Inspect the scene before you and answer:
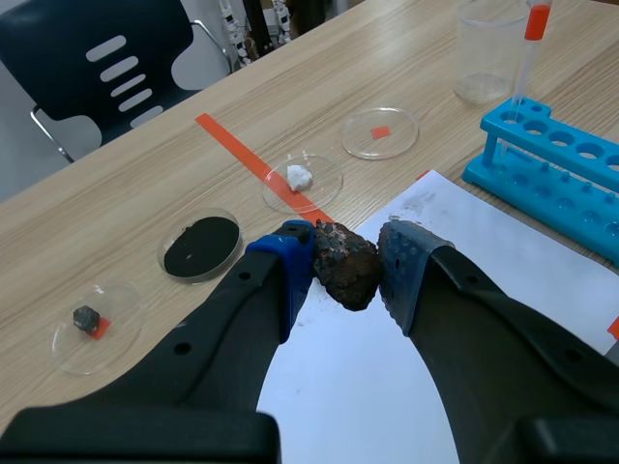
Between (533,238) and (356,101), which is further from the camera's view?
(356,101)

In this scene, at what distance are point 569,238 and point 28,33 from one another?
1.131 m

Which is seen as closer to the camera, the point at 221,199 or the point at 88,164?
the point at 221,199

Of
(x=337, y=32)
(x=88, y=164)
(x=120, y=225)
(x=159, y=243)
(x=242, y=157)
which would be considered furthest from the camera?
(x=337, y=32)

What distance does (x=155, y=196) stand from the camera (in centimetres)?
46.5

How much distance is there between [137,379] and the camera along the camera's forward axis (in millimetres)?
70

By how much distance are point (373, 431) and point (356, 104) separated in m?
0.393

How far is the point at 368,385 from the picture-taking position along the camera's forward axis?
0.283 meters

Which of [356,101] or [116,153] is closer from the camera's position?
[356,101]

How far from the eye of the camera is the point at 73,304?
15.11 inches

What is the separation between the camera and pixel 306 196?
16.37 inches

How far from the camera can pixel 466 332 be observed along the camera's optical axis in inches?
3.74

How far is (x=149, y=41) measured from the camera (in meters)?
1.065

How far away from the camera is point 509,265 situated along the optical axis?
1.050 ft

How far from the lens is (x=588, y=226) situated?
313 mm

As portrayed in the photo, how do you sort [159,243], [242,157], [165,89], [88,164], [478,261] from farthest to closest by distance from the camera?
[165,89], [88,164], [242,157], [159,243], [478,261]

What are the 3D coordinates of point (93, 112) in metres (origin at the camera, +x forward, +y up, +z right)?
(1.059, 0.356, -0.618)

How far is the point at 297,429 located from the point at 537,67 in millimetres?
508

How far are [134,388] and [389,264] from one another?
9.0 centimetres

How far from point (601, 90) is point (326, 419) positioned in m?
0.467

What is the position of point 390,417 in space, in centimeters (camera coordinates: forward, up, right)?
(26.8, -12.6, 5.4)

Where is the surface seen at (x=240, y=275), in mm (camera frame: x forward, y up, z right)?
(104, -10, -20)

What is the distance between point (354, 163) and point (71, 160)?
0.821 meters
